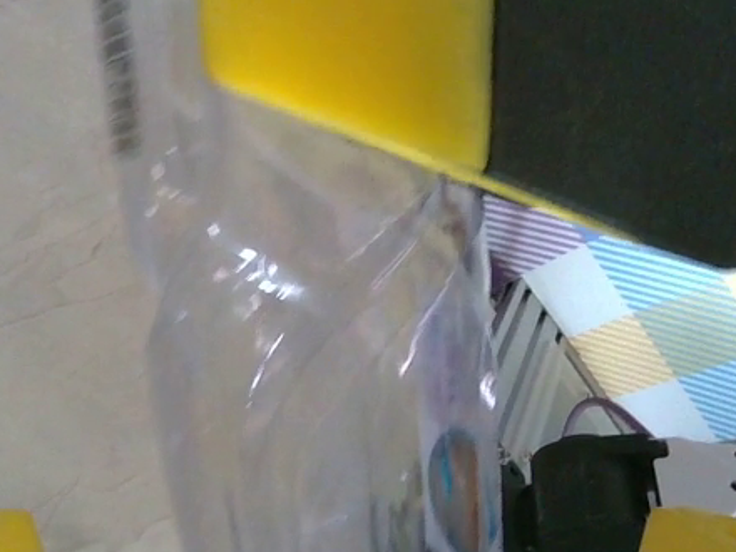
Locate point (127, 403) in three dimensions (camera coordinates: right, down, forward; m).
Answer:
(-0.120, 0.064, 0.320)

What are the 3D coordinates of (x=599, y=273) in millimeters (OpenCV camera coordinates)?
(229, -2, 662)

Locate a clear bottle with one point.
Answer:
(311,395)

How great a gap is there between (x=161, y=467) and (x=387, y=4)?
11.85 inches

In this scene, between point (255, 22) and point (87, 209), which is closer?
point (255, 22)

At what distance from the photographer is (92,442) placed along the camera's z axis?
0.982 feet

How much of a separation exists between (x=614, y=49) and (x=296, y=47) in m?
0.032

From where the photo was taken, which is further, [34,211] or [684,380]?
[684,380]

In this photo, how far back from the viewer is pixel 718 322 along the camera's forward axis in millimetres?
641

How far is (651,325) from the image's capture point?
668 millimetres

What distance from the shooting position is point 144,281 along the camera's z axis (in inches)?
14.04

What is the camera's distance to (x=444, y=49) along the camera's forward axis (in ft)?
0.204

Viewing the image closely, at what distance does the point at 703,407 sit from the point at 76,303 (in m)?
0.629

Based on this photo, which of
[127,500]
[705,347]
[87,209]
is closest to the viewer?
[127,500]

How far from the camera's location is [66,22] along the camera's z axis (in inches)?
15.45

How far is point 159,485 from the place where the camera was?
31.4 centimetres

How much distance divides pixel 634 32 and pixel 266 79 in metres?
0.038

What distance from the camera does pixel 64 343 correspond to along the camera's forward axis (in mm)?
309
